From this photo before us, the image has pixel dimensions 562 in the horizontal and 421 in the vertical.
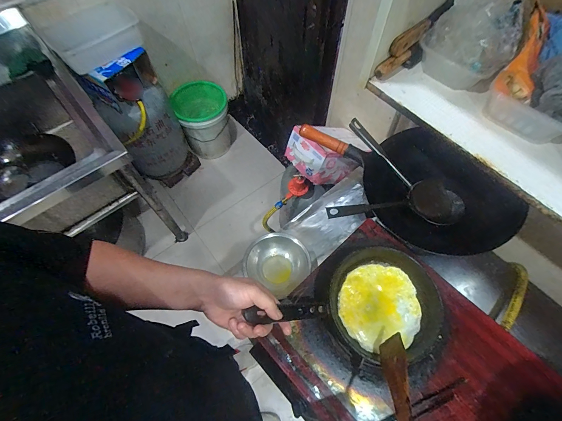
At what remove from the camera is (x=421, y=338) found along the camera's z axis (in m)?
0.508

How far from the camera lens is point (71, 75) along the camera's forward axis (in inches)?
41.08

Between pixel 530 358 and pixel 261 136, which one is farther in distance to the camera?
pixel 261 136

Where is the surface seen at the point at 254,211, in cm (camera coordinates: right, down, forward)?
(-15.6, 0.8, 165.9)

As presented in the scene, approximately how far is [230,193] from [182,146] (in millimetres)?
389

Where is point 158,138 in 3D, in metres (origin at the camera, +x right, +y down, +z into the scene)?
(-0.580, -0.339, 1.353)

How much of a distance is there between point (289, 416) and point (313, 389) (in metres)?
0.874

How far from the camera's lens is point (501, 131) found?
0.493 metres

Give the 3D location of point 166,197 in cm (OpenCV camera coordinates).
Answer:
(-68.0, -7.7, 169.4)

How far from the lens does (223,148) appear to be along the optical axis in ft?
5.924

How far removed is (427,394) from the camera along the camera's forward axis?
0.519m

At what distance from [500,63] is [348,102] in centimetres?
60.9

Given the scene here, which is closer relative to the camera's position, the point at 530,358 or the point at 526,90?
the point at 526,90

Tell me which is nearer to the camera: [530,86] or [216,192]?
[530,86]

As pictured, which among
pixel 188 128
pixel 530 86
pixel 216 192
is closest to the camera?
pixel 530 86

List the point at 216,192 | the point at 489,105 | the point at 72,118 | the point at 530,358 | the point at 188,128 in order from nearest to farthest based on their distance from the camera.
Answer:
the point at 489,105 → the point at 530,358 → the point at 72,118 → the point at 188,128 → the point at 216,192

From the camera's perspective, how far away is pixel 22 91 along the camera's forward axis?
3.357ft

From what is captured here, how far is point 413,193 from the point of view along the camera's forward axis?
0.756 metres

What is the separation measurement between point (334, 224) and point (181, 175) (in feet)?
3.982

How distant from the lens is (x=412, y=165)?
0.757m

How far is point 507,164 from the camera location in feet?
1.518

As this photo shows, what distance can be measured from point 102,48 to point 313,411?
4.028ft

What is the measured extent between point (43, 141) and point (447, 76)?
1274 millimetres
